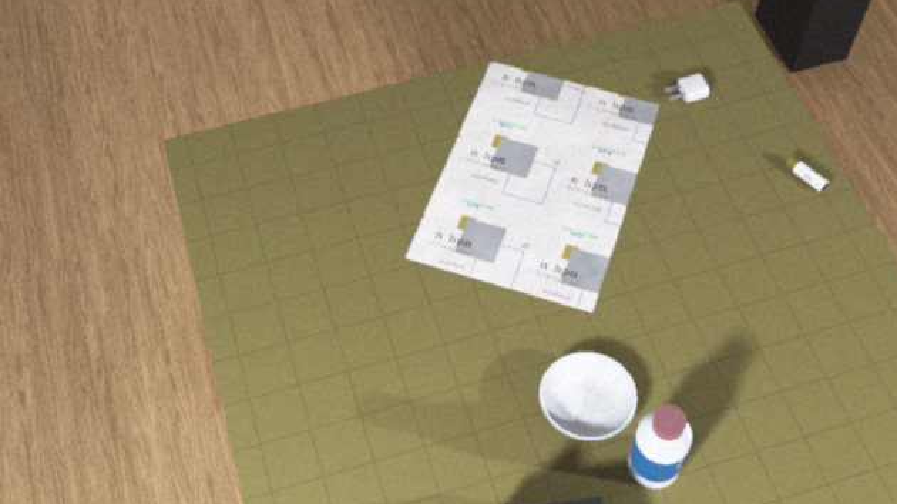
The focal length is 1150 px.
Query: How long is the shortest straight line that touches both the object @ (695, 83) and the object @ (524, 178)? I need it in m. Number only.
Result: 0.013
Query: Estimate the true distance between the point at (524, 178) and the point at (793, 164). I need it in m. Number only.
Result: 0.303
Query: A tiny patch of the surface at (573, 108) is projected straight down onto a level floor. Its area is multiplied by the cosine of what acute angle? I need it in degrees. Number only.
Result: 0
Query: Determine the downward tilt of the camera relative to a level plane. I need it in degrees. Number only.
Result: 58
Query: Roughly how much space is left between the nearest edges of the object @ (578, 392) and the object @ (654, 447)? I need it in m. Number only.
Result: 0.016
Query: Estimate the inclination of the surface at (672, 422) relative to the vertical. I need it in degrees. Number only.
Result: 90
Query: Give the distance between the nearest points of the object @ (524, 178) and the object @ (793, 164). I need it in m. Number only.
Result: 0.156
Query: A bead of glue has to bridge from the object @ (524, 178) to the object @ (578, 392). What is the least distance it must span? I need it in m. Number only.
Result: 0.065
